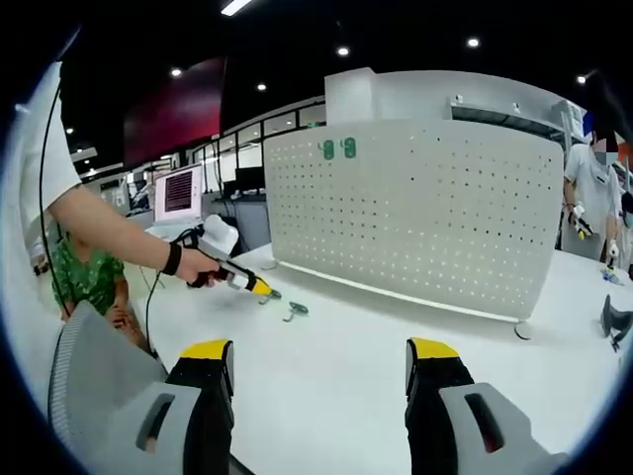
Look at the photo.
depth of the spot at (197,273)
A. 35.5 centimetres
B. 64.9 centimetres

A. 35.5 centimetres

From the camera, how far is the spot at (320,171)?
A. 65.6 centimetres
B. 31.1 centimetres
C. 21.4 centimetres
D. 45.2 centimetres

D. 45.2 centimetres

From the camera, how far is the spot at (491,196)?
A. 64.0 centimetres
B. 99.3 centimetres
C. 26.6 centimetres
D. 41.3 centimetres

C. 26.6 centimetres

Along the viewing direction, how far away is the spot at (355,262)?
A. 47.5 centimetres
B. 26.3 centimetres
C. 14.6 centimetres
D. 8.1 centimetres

A. 47.5 centimetres

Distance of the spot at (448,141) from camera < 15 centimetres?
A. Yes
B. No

B. No

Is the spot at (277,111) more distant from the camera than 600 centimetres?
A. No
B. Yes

A. No

